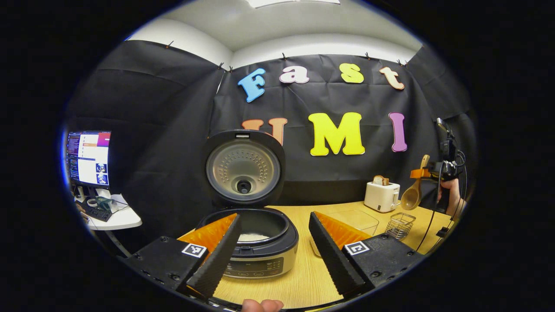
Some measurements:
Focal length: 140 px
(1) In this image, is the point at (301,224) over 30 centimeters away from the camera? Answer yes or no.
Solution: Yes
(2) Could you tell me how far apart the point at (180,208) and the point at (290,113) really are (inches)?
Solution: 39 inches
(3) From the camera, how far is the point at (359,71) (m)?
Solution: 0.65 meters
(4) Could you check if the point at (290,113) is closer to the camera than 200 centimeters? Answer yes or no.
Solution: Yes
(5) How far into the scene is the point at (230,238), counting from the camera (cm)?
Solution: 10 centimeters
